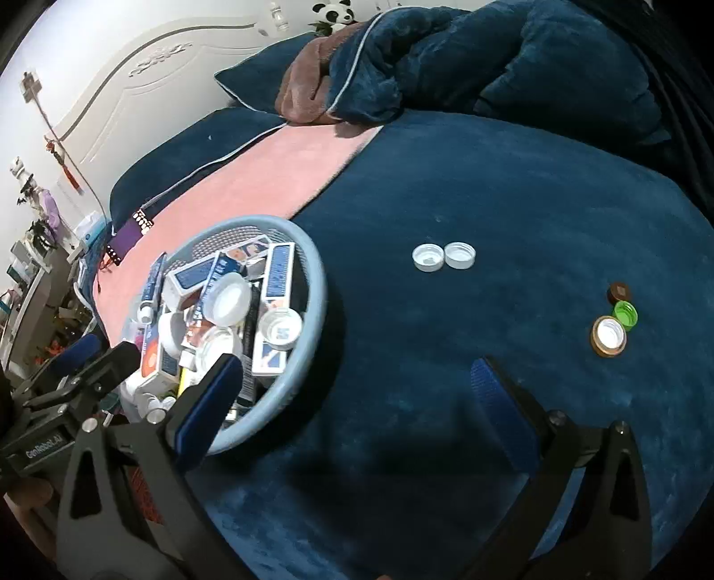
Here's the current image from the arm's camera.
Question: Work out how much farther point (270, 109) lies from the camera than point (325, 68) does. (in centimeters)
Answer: 18.8

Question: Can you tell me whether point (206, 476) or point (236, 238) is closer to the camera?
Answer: point (206, 476)

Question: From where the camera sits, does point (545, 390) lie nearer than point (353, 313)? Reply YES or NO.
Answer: YES

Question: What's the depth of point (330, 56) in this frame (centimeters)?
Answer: 60.6

